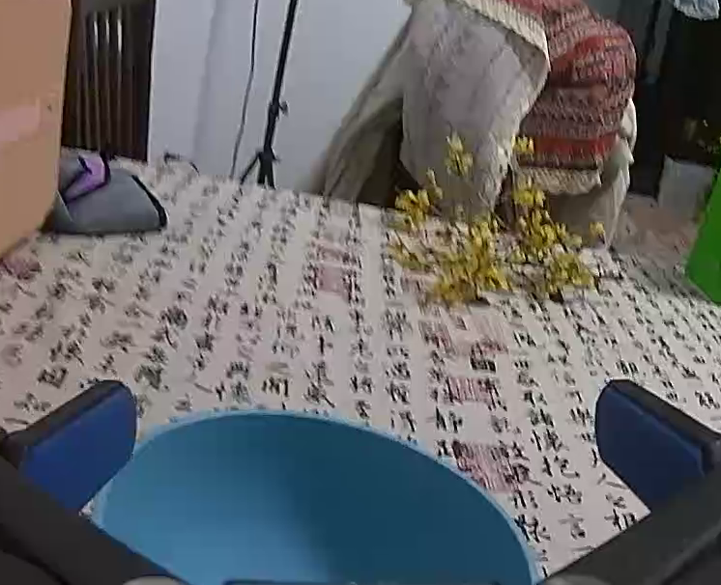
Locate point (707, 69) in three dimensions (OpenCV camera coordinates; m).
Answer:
(1.636, -1.009, 2.999)

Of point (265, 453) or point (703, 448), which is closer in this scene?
point (703, 448)

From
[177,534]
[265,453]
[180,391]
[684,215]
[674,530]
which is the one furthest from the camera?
[684,215]

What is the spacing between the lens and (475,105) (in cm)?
120.6

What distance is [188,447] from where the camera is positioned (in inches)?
10.83

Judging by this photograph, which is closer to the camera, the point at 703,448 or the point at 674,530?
the point at 674,530

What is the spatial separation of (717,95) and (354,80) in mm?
2056

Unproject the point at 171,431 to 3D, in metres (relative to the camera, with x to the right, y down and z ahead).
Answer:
(-0.071, 0.054, 0.266)

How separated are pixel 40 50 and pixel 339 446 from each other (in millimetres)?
410

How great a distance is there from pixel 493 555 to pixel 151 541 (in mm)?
132

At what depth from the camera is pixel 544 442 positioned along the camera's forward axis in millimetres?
501

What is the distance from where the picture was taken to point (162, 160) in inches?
69.68

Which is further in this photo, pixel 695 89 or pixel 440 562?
pixel 695 89

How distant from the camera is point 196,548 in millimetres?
279

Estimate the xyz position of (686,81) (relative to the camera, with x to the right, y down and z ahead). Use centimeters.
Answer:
(152.2, -95.1, 302.0)

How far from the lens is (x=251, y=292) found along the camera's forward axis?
0.62 m

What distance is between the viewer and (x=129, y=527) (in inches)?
9.72

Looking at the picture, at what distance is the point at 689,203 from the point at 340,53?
2.58 metres

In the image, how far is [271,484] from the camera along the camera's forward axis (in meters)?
0.30

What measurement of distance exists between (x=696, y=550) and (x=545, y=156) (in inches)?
51.22

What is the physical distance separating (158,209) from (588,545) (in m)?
0.51

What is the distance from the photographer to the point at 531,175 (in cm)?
131.9

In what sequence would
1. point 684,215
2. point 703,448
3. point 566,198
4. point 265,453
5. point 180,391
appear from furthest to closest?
point 684,215
point 566,198
point 180,391
point 265,453
point 703,448
